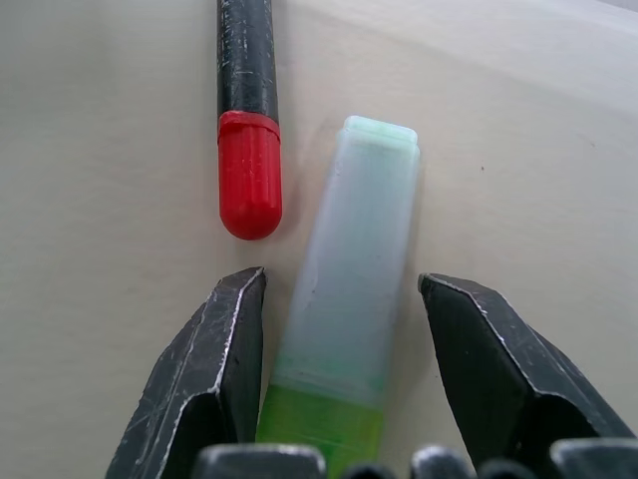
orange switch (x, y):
not in the image
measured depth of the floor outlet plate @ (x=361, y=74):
not in the image
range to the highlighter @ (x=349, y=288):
10 cm
